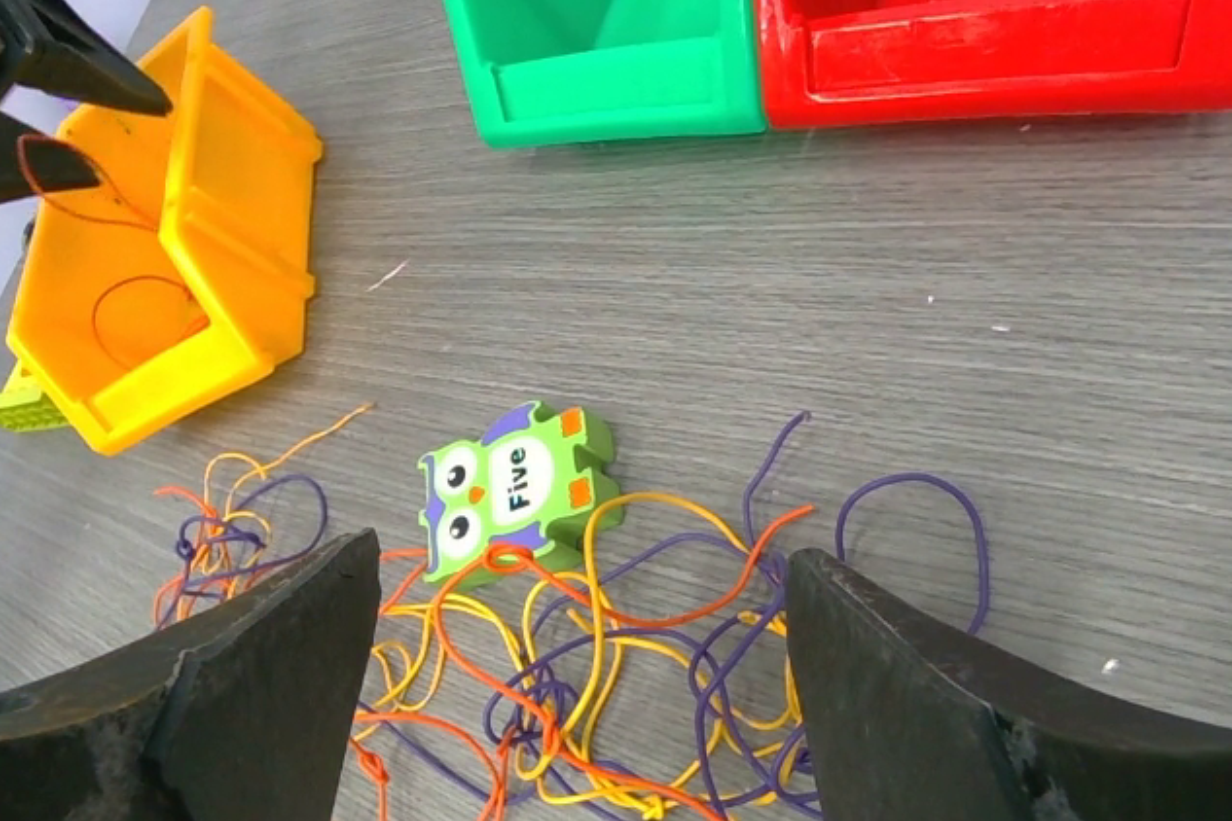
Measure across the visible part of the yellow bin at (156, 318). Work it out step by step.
Real size ≈ 17.8 cm
Edge pixels: (23, 366), (312, 129)
Apparent size = √((312 - 23)² + (366 - 129)²) = 374 px
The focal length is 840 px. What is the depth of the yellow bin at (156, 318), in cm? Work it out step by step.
Depth = focal length · real size / apparent size = 840 · 17.8 / 374 = 40.0 cm
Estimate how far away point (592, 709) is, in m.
0.249
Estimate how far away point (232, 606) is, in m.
0.111
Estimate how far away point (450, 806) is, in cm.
26.7
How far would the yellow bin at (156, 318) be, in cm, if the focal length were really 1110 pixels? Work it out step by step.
Depth = focal length · real size / apparent size = 1110 · 17.8 / 374 = 52.8 cm
